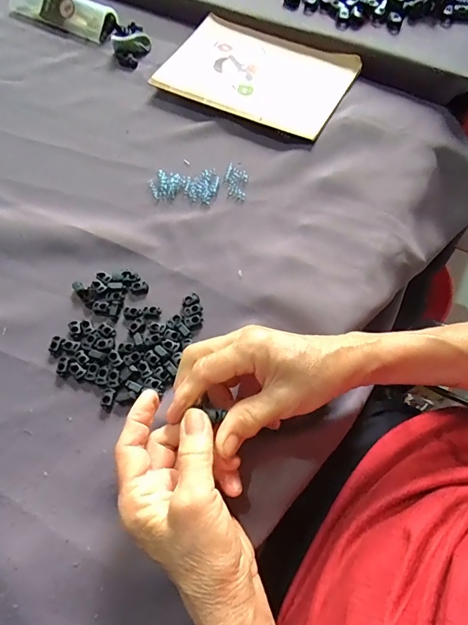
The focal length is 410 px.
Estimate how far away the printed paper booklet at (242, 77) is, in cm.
47.3
